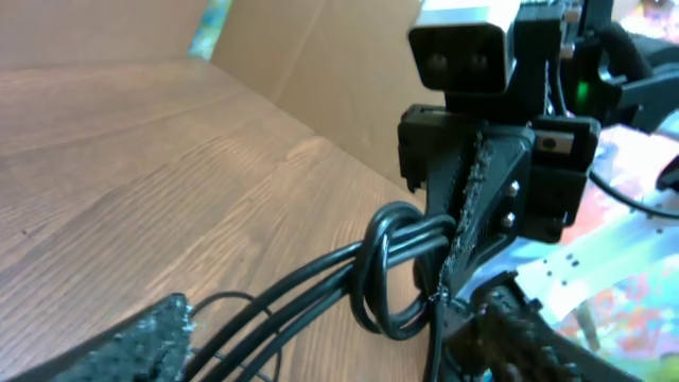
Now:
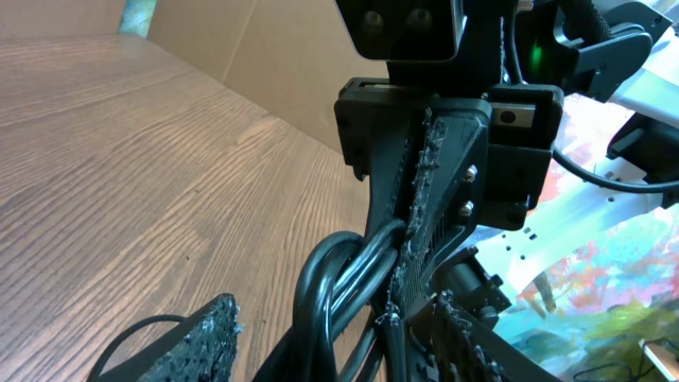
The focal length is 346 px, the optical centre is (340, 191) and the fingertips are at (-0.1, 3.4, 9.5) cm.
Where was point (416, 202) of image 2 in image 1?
[466, 207]
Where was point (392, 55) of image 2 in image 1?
[451, 87]
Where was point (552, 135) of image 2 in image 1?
[588, 160]
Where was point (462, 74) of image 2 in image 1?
[509, 106]
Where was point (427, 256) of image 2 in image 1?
[472, 253]
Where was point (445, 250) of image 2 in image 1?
[487, 253]
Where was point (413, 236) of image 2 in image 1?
[462, 233]
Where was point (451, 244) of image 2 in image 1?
[493, 249]
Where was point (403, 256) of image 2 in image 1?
[453, 249]
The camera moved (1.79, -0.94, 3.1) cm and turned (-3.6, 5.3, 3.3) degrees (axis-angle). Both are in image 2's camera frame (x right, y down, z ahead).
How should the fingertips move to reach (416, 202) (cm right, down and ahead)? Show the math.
Match in image 1: (466, 207)
Lens distortion: small
Corrected for the turn = (466, 207) rotated by (3.6, -5.3, -3.3) degrees = (431, 179)
Disparity in y = 179 − 202 = -23 px
Pixels from centre = 179 − 191 = -12 px
Depth = (focal length × move down − pixels from centre × move ahead) / disparity = (346 × (-0.94) − (-12) × 3.1) / (-23) = (-325.24 − (-37.2)) / (-23) = -288.04 / (-23) = 12.5 cm
Right of the camera = (x − centre x) × depth / focal length = (416 − 340) × 12.5 / 346 = 2.7 cm
Down from the camera = (y − centre y) × depth / focal length = (202 − 191) × 12.5 / 346 = 0.4 cm
Offset = (right, down, depth) − fingertips = (2.7, 0.4, 12.5) − (-0.1, 3.4, 9.5) = (2.8, -3.0, 3.0) cm
Between the fingers? no
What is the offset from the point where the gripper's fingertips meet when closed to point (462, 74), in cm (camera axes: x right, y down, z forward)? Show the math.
Match in image 1: (509, 106)
Lens distortion: small, but there's too little parallax to triangulate reliably
Depth ≈ 15.0 cm
Right of the camera = (x − centre x) × depth / focal length = (462 − 340) × 15.0 / 346 = 5.3 cm
Down from the camera = (y − centre y) × depth / focal length = (74 − 191) × 15.0 / 346 = -5.1 cm
Offset = (right, down, depth) − fingertips = (5.3, -5.1, 15.0) − (-0.1, 3.4, 9.5) = (5.4, -8.5, 5.5) cm
Between the fingers? no
